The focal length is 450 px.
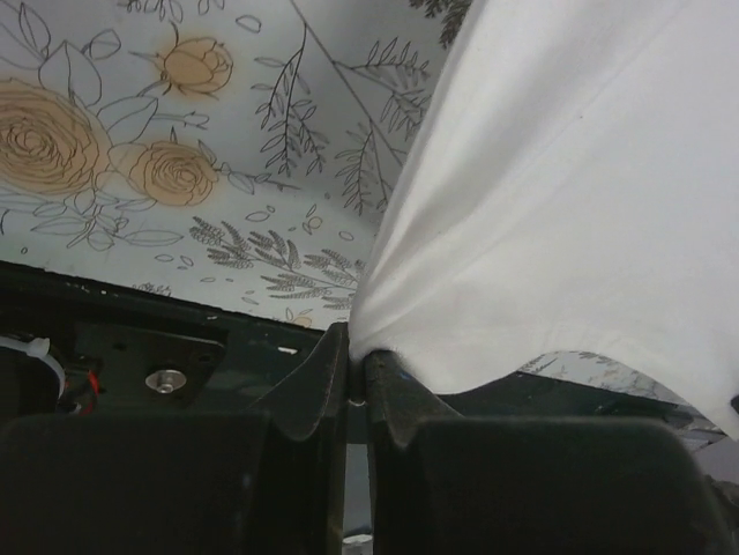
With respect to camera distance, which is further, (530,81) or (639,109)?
(639,109)

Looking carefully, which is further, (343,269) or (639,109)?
(343,269)

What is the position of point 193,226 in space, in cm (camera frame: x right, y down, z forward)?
(-6.5, -2.2, 17.5)

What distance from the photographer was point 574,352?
34.2 cm

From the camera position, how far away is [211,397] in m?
0.270

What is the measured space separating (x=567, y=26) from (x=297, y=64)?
83 mm

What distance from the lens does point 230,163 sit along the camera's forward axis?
159 millimetres

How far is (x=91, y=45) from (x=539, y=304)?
23.0 centimetres

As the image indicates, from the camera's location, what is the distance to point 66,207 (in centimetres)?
15.6

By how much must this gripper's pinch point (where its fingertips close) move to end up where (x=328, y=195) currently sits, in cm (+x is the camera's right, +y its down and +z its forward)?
(-1.1, -5.2, 3.0)

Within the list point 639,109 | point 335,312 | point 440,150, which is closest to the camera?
point 440,150

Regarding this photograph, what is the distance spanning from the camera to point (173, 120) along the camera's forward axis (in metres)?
0.143

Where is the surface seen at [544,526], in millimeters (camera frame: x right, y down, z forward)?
(12, 16, 29)

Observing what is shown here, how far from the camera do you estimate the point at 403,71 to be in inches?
5.86

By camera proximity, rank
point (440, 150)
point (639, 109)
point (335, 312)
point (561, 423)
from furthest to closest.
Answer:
point (335, 312) > point (639, 109) > point (440, 150) > point (561, 423)

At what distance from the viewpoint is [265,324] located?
231 mm

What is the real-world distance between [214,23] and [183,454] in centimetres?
12.9

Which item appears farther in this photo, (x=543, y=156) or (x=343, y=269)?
(x=343, y=269)

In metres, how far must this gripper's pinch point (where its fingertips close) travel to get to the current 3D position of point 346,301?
0.083

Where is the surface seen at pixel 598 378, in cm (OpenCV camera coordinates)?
(21.0, 8.5, 39.6)

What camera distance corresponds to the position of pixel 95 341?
207 millimetres

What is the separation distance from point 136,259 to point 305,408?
0.131 metres

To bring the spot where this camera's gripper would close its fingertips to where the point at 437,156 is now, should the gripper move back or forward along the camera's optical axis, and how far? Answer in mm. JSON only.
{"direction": "back", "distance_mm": 23}

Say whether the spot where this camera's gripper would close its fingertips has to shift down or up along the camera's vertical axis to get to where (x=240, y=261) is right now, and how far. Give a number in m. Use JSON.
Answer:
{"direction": "up", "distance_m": 0.026}

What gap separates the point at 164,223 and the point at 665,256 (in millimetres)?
259

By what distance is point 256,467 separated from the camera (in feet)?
0.135

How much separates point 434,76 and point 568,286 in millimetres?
151
